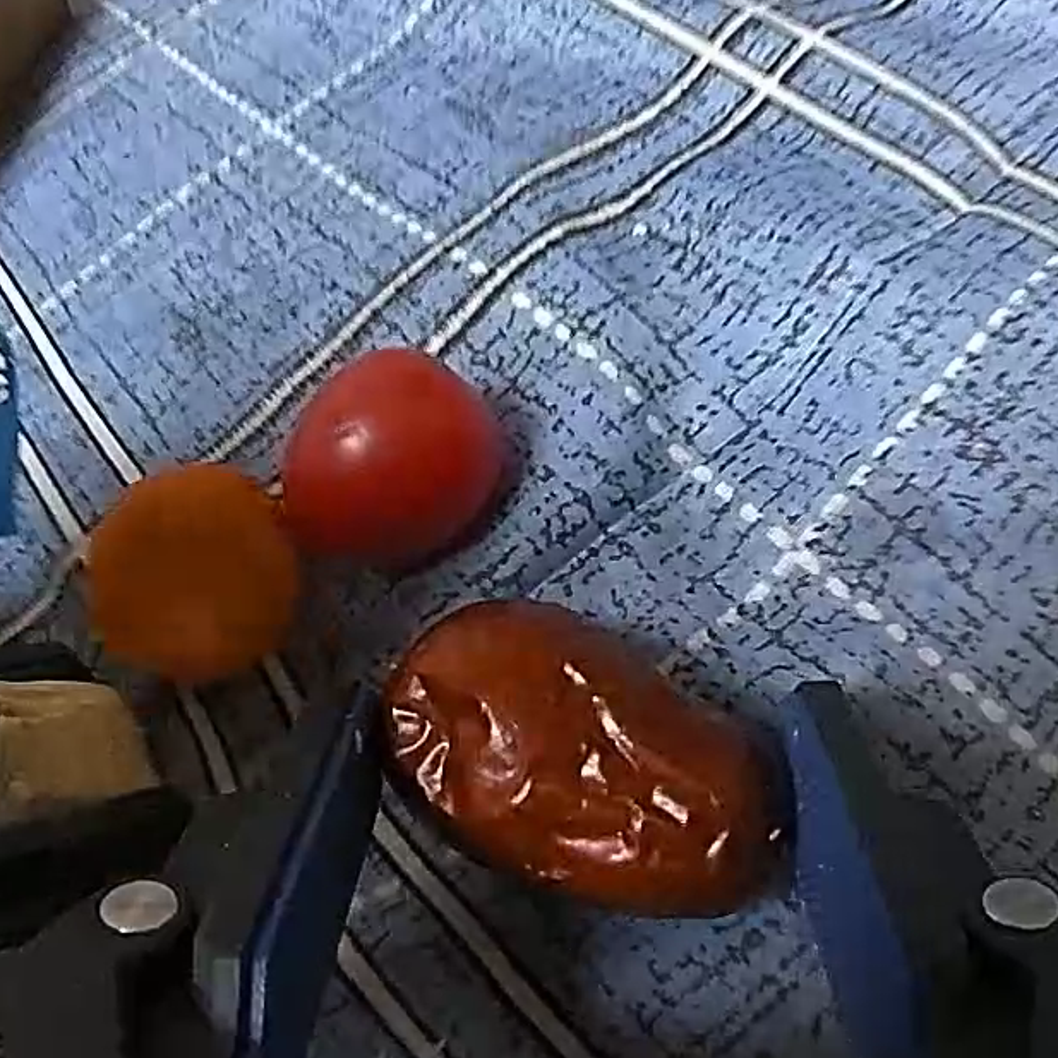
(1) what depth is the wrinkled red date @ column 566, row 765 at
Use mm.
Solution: Around 105 millimetres.
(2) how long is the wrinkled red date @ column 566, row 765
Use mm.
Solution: Around 47 millimetres.
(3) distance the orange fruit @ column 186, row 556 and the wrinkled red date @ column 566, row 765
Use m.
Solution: Around 0.06 metres.
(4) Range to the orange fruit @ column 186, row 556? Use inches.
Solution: Around 5 inches.
